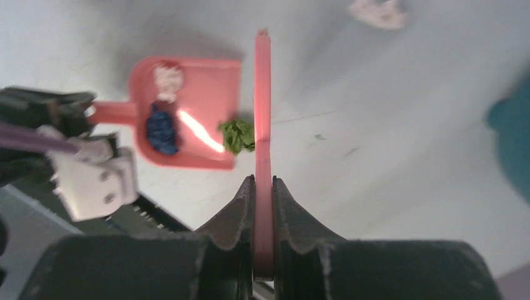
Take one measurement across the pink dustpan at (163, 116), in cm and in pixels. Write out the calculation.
True span ≈ 13.8 cm
Opposite edges: (160, 165), (167, 56)
Apparent span = sqrt((167 - 160)^2 + (165 - 56)^2) = 109 px
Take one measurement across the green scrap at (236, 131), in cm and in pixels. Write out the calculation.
True span ≈ 4.2 cm
Opposite edges: (234, 120), (240, 151)
Apparent span = sqrt((240 - 234)^2 + (151 - 120)^2) = 32 px
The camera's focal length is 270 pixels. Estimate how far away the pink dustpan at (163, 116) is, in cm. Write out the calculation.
Distance = focal length * true span / apparent span = 270 * 13.8 / 109 = 34.2 cm
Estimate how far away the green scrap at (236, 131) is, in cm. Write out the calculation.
Distance = focal length * true span / apparent span = 270 * 4.2 / 32 = 35.4 cm
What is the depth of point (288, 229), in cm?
7.7
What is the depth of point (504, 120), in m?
0.297
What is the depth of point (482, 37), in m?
0.277
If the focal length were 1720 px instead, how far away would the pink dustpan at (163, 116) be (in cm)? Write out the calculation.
Distance = focal length * true span / apparent span = 1720 * 13.8 / 109 = 217.8 cm
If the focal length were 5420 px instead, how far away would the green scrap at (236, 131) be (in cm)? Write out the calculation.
Distance = focal length * true span / apparent span = 5420 * 4.2 / 32 = 711.4 cm
